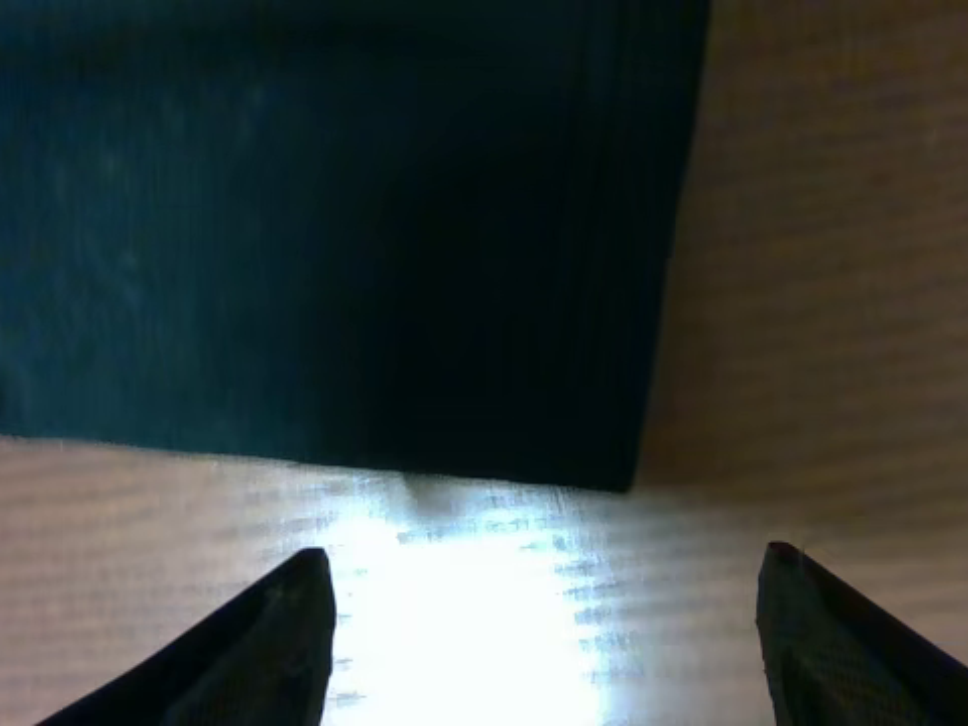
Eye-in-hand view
### what's the in-plane offset to the black garment at (289, 214) from the tool tip's line
Give it in cm.
4.4 cm left, 4.7 cm up

